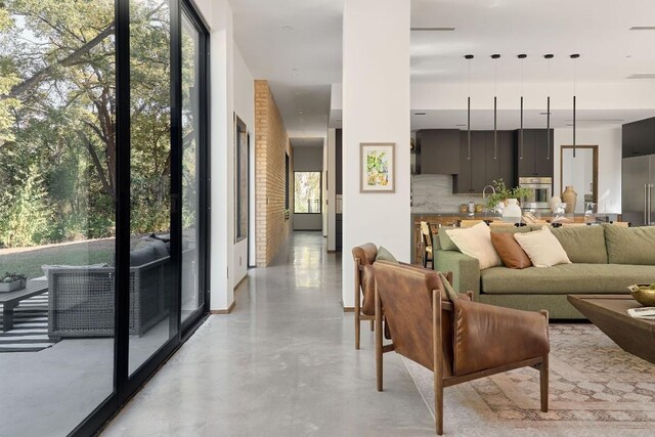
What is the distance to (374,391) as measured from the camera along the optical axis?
305cm

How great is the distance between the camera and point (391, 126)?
5262 mm

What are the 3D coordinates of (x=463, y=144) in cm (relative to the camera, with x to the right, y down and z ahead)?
(301, -164, 1118)

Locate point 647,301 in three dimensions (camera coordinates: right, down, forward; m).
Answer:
(2.16, 0.56, 3.39)

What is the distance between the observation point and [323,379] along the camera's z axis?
10.7 ft

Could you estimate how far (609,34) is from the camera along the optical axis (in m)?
6.38

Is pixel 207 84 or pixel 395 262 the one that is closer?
pixel 395 262

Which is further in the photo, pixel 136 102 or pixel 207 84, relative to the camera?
pixel 207 84

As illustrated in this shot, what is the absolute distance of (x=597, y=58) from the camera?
24.3 feet

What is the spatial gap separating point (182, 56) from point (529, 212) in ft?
21.6

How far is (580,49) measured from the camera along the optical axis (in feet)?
23.0

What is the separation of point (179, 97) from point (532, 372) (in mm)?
3364

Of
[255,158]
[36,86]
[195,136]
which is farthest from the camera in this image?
[255,158]

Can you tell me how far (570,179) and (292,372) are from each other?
395 inches

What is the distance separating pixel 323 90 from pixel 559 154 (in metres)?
5.73

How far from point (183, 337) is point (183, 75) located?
2.22 metres

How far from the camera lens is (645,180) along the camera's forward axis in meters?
9.50

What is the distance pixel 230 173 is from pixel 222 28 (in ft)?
4.93

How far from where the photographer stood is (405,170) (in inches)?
207

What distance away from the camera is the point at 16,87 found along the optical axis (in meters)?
1.76

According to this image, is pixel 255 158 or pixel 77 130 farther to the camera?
pixel 255 158

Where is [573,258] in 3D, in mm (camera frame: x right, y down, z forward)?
(2582, 419, 5281)

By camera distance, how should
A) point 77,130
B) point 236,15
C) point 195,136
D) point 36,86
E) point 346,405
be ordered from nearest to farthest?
point 36,86, point 77,130, point 346,405, point 195,136, point 236,15
